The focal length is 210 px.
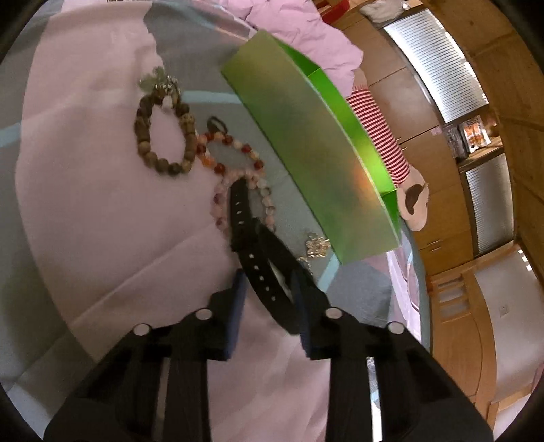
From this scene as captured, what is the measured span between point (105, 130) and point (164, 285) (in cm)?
9.4

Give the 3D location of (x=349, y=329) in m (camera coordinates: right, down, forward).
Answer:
(0.031, 0.041, 0.069)

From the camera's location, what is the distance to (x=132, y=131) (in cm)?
9.8

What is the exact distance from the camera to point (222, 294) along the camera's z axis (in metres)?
0.09

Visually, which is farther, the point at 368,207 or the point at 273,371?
the point at 368,207

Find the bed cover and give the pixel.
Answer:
[85,190]

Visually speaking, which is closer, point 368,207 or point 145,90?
point 145,90

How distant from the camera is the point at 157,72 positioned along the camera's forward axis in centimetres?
12.3

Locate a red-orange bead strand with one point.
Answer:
(235, 146)

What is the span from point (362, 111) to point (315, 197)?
860 millimetres

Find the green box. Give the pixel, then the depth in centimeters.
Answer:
(306, 150), 18.9 centimeters

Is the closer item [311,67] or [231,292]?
[231,292]

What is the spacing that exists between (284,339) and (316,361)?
0.04 m

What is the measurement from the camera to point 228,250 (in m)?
0.12

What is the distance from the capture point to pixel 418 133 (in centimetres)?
89.3

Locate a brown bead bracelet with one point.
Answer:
(163, 136)

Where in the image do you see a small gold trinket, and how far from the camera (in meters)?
[318,247], 0.184 meters

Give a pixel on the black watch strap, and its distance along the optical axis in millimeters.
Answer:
(253, 248), 116 millimeters

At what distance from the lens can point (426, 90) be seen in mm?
776

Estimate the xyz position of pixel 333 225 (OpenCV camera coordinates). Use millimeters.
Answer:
(66, 4, 208)

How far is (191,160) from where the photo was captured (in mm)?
123

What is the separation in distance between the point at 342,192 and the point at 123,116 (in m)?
0.19

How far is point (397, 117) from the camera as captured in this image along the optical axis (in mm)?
912
